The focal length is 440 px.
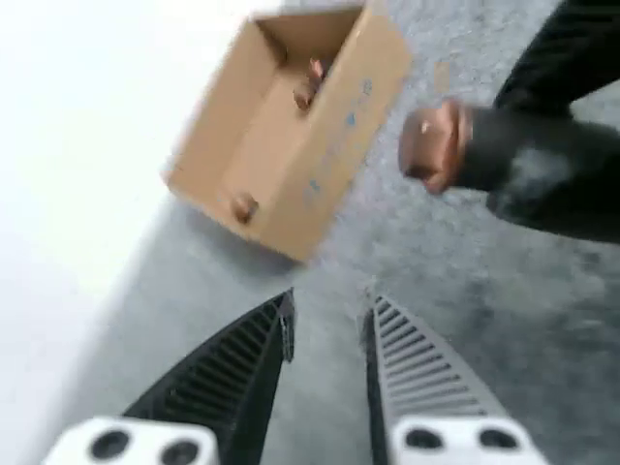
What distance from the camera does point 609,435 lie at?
148 mm

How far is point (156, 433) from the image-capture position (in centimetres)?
7.1

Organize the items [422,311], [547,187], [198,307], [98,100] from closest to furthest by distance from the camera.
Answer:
[547,187]
[422,311]
[198,307]
[98,100]

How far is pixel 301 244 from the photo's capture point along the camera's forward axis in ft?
0.862

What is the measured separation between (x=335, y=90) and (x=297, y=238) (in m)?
0.088

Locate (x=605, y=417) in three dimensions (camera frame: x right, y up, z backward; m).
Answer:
(0.102, -0.064, -0.150)

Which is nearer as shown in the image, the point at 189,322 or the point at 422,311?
the point at 422,311

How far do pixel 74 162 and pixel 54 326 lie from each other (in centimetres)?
17.1

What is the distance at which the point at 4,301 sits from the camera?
40.8cm

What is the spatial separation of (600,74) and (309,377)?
201 mm

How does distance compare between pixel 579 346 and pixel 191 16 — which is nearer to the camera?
pixel 579 346

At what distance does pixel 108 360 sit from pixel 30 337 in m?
0.092

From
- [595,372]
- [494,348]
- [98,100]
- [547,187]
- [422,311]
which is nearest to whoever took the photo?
[547,187]

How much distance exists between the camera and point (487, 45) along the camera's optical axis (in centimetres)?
24.6

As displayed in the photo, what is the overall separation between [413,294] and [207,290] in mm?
180

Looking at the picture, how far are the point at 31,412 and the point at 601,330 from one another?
1.715 ft

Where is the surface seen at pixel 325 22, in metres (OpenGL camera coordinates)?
(0.010, 0.142, -0.297)

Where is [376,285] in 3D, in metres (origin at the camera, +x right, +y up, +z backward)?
(0.035, -0.028, -0.235)

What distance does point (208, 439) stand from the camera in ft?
0.231

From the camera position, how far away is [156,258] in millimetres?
416

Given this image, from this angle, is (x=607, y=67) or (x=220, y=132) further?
(x=220, y=132)

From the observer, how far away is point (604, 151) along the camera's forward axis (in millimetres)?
86

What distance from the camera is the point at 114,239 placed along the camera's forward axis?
441mm
